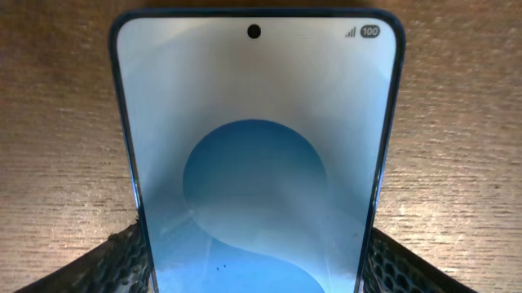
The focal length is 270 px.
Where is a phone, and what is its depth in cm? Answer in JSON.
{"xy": [256, 88], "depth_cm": 7.1}
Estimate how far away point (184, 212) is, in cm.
8.5
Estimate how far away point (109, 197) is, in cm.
9.7
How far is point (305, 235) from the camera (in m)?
0.088
